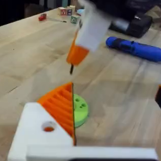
What is the depth value of the surface at (15, 31)? Measure in meters.
0.690
is the surface at (133, 106) closer than 0.2 meters to the camera
Reply YES or NO.
NO
If you measured from the camera, would the surface at (137, 55) or the surface at (57, 30) be closer?
surface at (137, 55)
